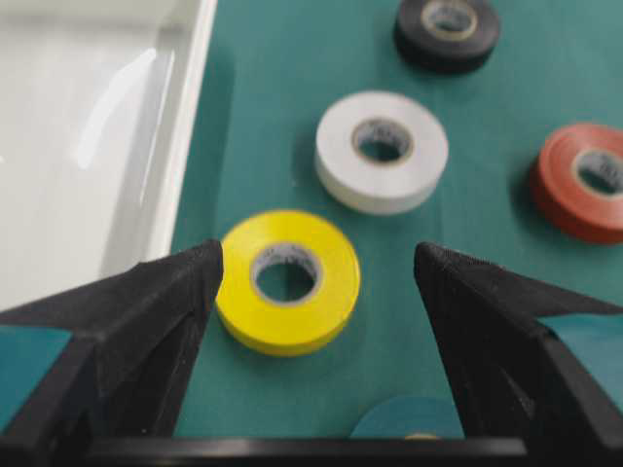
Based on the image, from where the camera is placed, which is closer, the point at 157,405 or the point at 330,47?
the point at 157,405

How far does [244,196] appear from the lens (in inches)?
13.87

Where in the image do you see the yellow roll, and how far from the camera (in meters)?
[331, 282], 0.307 meters

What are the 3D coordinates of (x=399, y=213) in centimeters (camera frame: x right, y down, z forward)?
(5.6, -0.9, 35.4)

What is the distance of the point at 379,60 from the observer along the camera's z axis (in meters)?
0.416

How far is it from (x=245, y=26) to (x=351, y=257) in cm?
19.8

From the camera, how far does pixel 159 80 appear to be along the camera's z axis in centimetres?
39.0

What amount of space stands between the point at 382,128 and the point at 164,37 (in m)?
0.160

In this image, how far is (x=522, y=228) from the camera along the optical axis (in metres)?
0.355

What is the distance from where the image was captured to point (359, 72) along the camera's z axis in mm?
409

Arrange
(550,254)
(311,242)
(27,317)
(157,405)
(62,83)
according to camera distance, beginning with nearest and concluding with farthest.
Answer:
(27,317) → (157,405) → (311,242) → (550,254) → (62,83)

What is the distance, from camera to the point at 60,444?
0.282ft

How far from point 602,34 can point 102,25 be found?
350 mm

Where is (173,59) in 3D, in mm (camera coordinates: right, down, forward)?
(-82, -109, 398)

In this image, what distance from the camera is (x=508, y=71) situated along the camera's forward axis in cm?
41.9

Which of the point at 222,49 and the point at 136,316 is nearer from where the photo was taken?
the point at 136,316

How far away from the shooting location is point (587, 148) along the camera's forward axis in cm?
36.5

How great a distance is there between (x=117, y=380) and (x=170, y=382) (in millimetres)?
31
